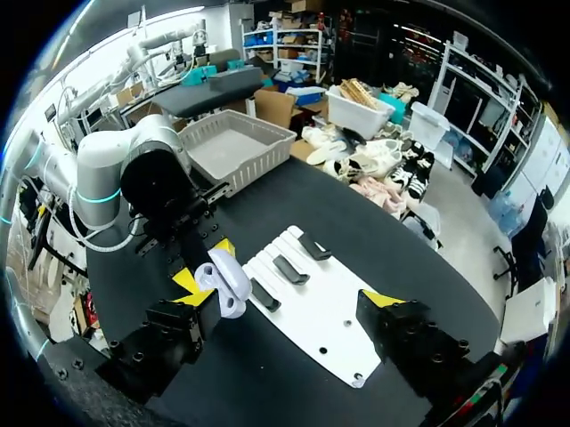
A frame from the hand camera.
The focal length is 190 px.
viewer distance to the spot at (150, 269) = 32 cm
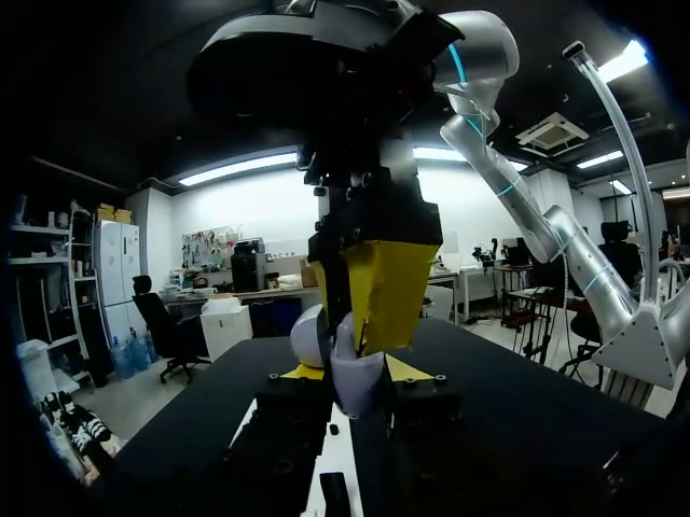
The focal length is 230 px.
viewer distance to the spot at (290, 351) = 56 cm
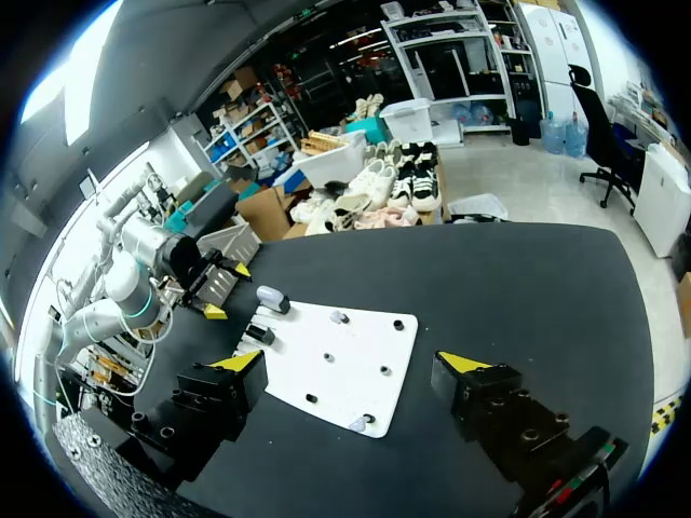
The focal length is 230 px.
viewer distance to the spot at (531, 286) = 23 cm
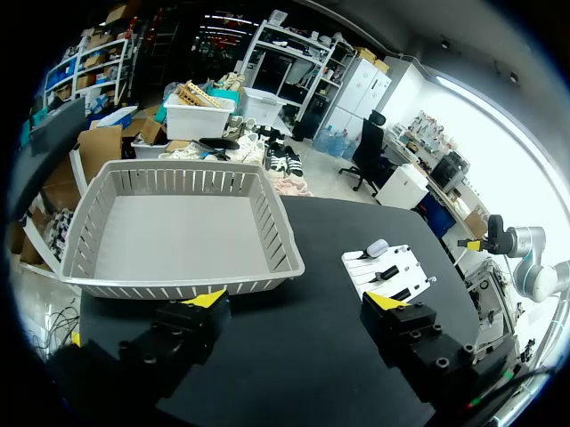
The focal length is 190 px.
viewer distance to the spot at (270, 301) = 27 cm
